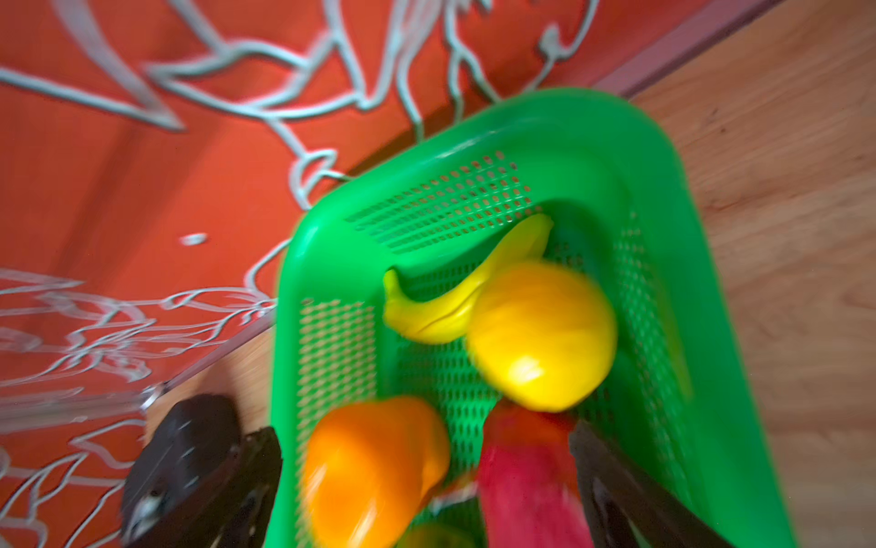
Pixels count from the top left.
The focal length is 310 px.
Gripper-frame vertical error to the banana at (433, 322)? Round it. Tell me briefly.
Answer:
The gripper should go 6 cm down.
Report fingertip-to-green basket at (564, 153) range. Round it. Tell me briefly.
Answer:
The fingertips are 14 cm from the green basket at (564, 153).
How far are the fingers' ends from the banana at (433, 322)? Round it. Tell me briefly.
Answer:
About 14 cm.
